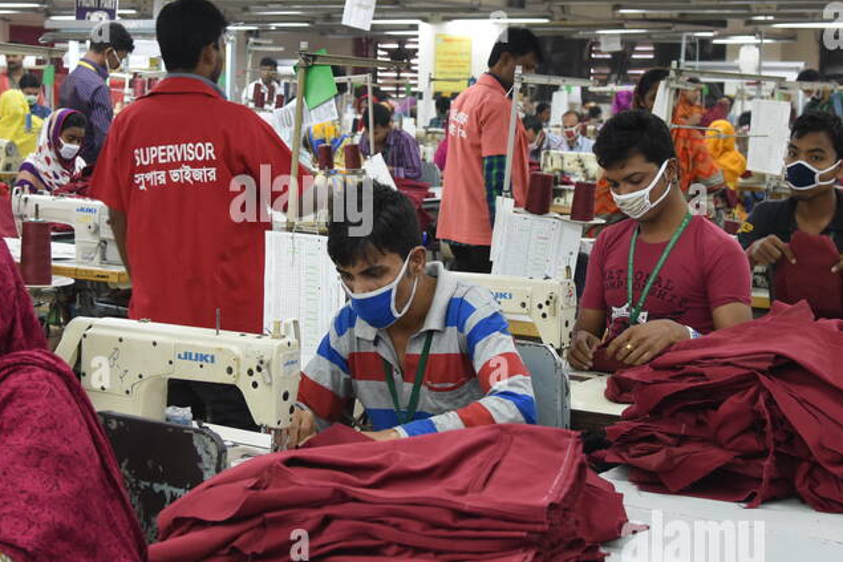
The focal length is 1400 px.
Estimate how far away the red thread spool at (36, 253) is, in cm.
350.2
